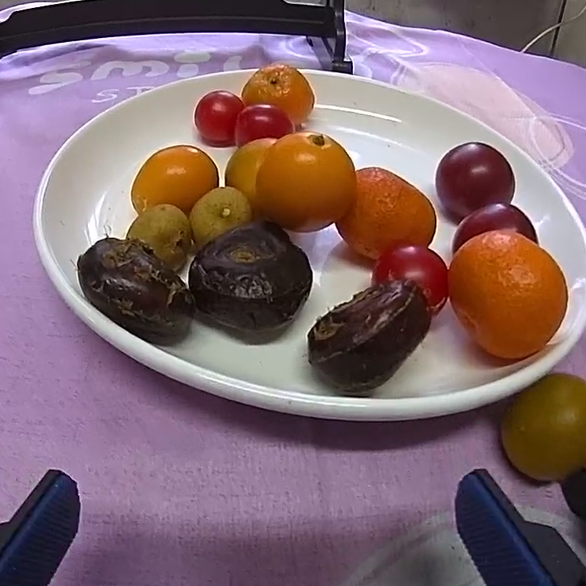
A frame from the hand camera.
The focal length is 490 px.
Measured end to end, the dark fruit at [362, 338] is approximately 1.5 inches.
The breadth of the dark fruit at [362, 338] is about 1.0 inches.
The depth at the dark fruit at [362, 338] is 5.4 inches.
